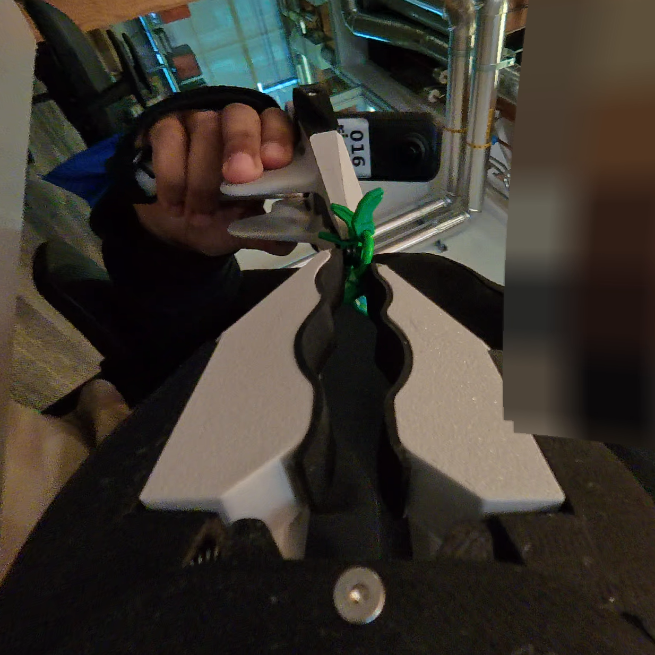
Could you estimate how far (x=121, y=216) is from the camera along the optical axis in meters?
0.292

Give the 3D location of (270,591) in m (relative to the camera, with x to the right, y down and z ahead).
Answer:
(-0.006, 0.031, 0.053)

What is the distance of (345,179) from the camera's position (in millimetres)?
172

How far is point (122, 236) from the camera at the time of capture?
0.301 metres

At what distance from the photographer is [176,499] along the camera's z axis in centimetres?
6.8

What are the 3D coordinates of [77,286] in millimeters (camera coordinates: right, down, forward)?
(-183, -32, 335)

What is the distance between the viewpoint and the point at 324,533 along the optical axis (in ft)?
0.654

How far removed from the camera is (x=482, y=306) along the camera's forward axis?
0.336m

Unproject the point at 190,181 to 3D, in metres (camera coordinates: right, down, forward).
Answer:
(-0.068, -0.075, 0.220)

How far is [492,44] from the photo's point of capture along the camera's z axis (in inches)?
89.61

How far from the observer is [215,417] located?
0.081 m

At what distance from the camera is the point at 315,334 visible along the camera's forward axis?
4.00 inches
